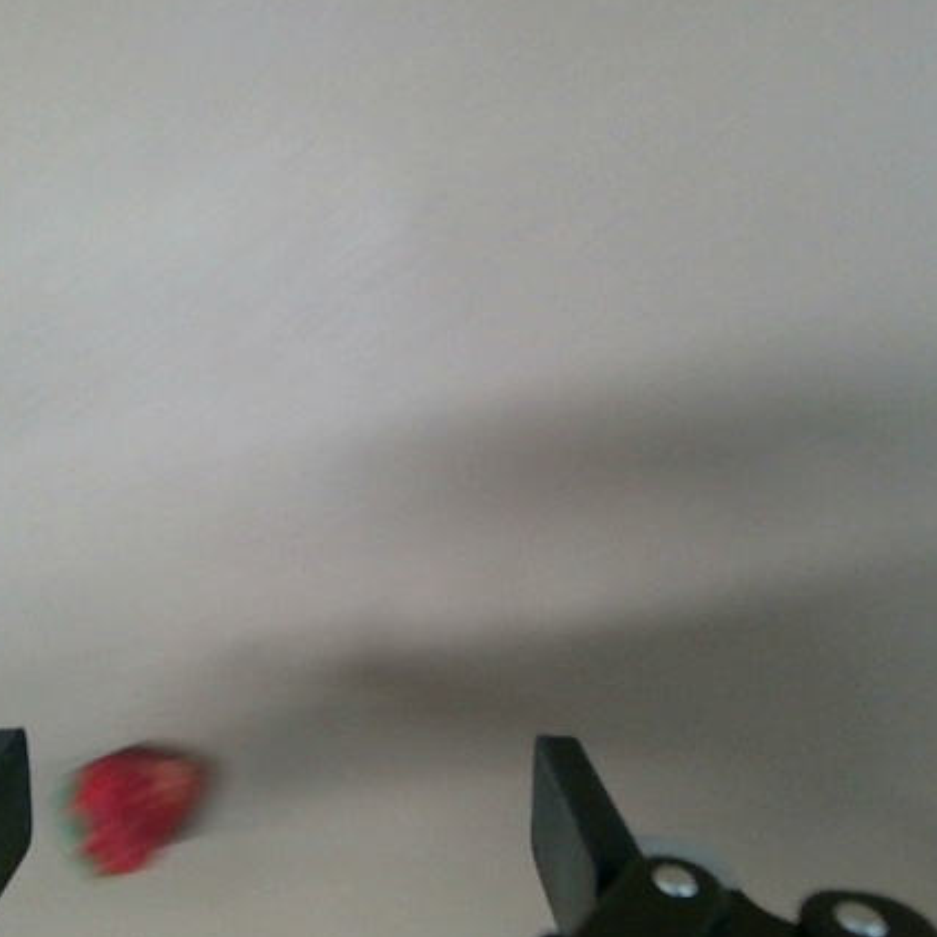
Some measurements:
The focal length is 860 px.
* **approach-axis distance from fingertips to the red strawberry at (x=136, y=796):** 7.5 cm
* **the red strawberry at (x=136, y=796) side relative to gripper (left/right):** Left
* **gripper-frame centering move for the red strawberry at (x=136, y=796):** Left: 4.9 cm; down: 5.1 cm
